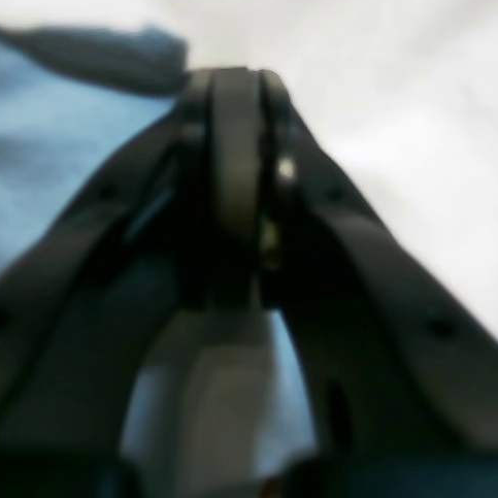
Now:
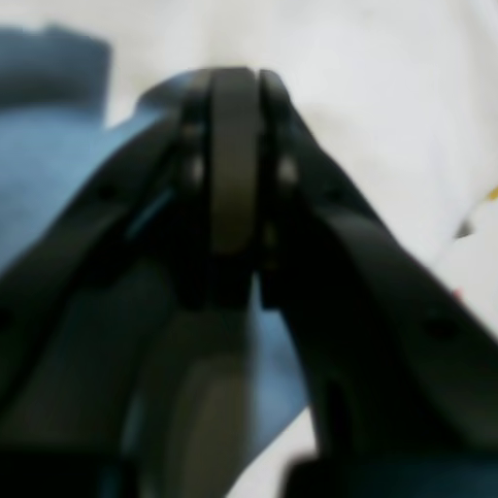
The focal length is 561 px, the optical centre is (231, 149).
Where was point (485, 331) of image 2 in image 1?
on the gripper
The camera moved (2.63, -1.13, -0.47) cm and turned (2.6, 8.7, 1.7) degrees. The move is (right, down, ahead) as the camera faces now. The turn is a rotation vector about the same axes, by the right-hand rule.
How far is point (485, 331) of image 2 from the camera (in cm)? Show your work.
In image 1: it moves with the camera, so can't triangulate
Depth ~ 6.3 cm
